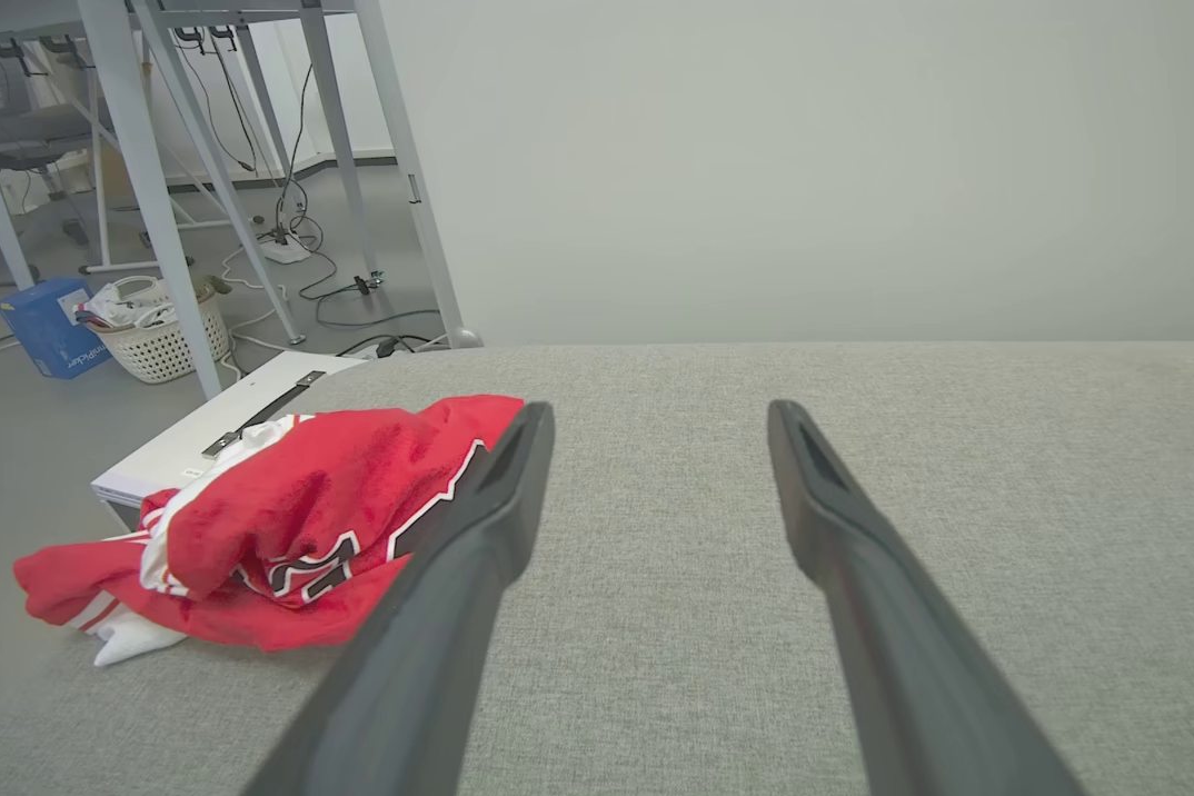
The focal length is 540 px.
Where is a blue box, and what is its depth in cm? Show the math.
Pixel: (62, 346)
Endpoints: (37, 285), (79, 373)
Span in the image = sqrt((79 - 37)^2 + (373 - 285)^2) = 98 px
Actual span ≈ 21.1 cm
Depth = focal length * actual span / span in the image = 540 * 21.1 / 98 = 116.3 cm
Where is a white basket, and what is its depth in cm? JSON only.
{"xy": [146, 348], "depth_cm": 111.5}
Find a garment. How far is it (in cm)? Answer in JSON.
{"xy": [260, 563], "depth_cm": 23.5}
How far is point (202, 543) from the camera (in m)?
0.21
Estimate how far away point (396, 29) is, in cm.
55.2
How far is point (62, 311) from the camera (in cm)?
115.3
